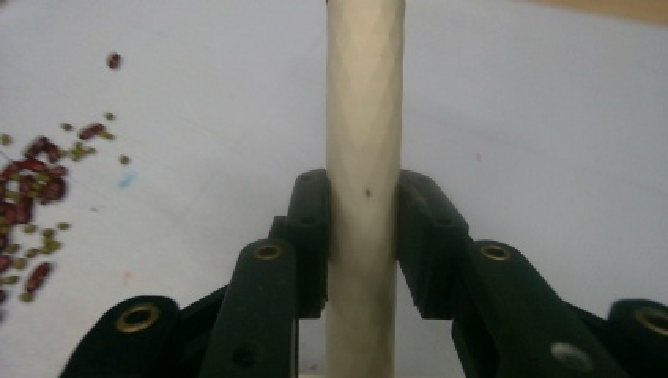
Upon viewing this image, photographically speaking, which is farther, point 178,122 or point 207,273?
point 178,122

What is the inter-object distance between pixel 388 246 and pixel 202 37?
251 millimetres

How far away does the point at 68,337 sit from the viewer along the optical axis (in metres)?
0.158

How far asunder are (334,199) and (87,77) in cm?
25.3

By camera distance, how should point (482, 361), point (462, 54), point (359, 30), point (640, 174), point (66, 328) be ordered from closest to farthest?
point (482, 361) < point (359, 30) < point (66, 328) < point (640, 174) < point (462, 54)

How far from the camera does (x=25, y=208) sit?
0.629 feet

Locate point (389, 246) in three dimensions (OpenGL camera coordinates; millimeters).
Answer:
(16, -16, -95)

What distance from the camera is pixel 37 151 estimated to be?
21.4 centimetres

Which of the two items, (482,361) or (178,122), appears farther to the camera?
(178,122)

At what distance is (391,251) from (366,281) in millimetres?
11

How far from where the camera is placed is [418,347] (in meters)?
0.152

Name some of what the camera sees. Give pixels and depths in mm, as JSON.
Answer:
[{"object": "handle", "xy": [363, 95], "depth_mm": 88}]

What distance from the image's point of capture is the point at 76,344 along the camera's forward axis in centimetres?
15.7

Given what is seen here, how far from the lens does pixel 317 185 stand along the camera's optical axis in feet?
0.320

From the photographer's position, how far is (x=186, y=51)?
26.1cm

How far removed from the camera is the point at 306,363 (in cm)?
15.0

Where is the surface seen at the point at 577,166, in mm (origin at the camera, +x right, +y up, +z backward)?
(142, 13, -198)

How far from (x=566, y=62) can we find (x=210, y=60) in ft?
0.846
